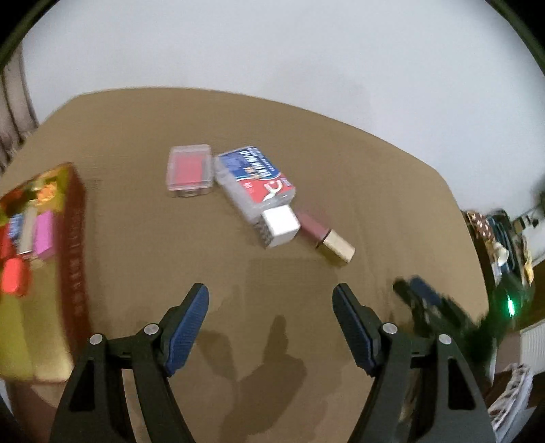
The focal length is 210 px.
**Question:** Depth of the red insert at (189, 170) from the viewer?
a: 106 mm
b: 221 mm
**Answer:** b

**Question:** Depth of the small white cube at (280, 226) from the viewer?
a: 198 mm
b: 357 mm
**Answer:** a

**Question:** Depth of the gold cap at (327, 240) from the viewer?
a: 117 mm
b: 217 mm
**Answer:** b

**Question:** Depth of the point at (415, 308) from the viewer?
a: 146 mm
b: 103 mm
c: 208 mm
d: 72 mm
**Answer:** a

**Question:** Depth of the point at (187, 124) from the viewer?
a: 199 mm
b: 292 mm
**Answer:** b

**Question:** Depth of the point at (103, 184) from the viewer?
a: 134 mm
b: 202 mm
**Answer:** b

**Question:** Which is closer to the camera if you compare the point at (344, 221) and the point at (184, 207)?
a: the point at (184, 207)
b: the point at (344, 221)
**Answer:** a

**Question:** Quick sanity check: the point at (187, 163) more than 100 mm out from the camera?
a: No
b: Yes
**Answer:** b

